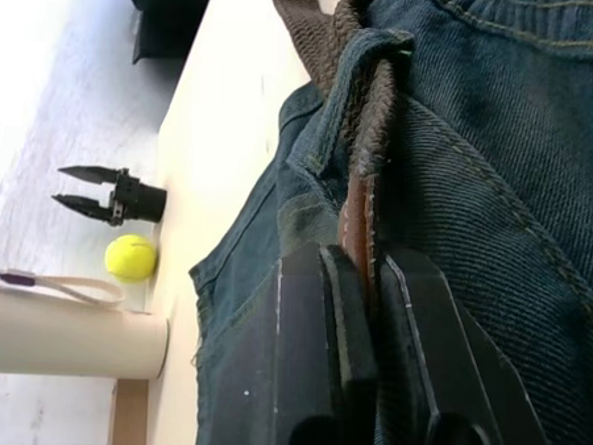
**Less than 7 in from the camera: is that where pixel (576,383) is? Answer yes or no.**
yes

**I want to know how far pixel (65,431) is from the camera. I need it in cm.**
56.1 cm

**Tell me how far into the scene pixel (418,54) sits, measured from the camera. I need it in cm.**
13.6 cm

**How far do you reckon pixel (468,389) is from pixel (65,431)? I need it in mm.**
609 mm

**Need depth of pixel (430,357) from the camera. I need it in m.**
0.063 m

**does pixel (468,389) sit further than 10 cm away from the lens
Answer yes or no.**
no

